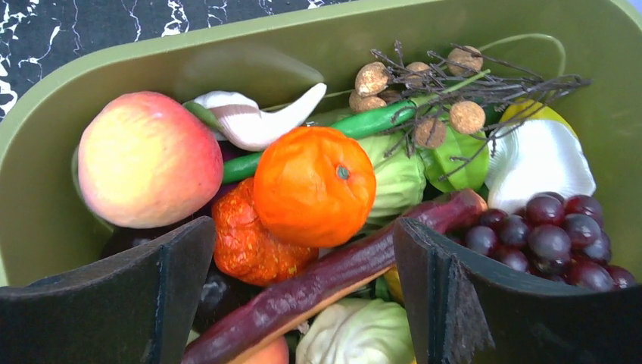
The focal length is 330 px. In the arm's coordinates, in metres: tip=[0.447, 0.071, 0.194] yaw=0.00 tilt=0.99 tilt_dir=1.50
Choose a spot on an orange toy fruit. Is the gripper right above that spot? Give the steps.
Orange toy fruit: pixel (315, 182)
Going straight down, the gripper lands at: (299, 222)
Error right in the image ≈ 0.007 m
Error up in the image ≈ 0.020 m
Image right, in the arm's axes = (cos(yaw), sin(yaw)) = (cos(0.00), sin(0.00)) = (1.000, 0.000)
Image up, in the arm's axes = (-sin(yaw), cos(yaw)) = (0.000, 1.000)
Move = error right × image right + error up × image up = 0.007 × (1.000, 0.000) + 0.020 × (0.000, 1.000) = (0.007, 0.020) m
Goal = tip + move = (0.447, 0.071) + (0.007, 0.020) = (0.454, 0.091) m
Length of the move = √(0.007² + 0.020²) = 0.021 m
Lined up (within 0.02 m)? 0.021 ≥ 0.02, so no
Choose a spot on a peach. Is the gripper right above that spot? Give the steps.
Peach: pixel (150, 159)
Going straight down, the gripper lands at: (299, 222)
Error right in the image ≈ -0.071 m
Error up in the image ≈ 0.029 m
Image right, in the arm's axes = (cos(yaw), sin(yaw)) = (cos(0.00), sin(0.00)) = (1.000, 0.000)
Image up, in the arm's axes = (-sin(yaw), cos(yaw)) = (0.000, 1.000)
Move = error right × image right + error up × image up = -0.071 × (1.000, 0.000) + 0.029 × (0.000, 1.000) = (-0.071, 0.029) m
Goal = tip + move = (0.447, 0.071) + (-0.071, 0.029) = (0.376, 0.100) m
Length of the move = √((-0.071)² + 0.029²) = 0.077 m
Lined up (within 0.02 m)? 0.077 ≥ 0.02, so no
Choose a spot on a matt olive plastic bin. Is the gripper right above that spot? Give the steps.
Matt olive plastic bin: pixel (263, 57)
Going straight down, the gripper lands at: (299, 222)
Error right in the image ≈ -0.020 m
Error up in the image ≈ 0.092 m
Image right, in the arm's axes = (cos(yaw), sin(yaw)) = (cos(0.00), sin(0.00)) = (1.000, 0.000)
Image up, in the arm's axes = (-sin(yaw), cos(yaw)) = (0.000, 1.000)
Move = error right × image right + error up × image up = -0.020 × (1.000, 0.000) + 0.092 × (0.000, 1.000) = (-0.020, 0.092) m
Goal = tip + move = (0.447, 0.071) + (-0.020, 0.092) = (0.427, 0.163) m
Length of the move = √((-0.020)² + 0.092²) = 0.094 m
Lined up (within 0.02 m)? 0.094 ≥ 0.02, so no
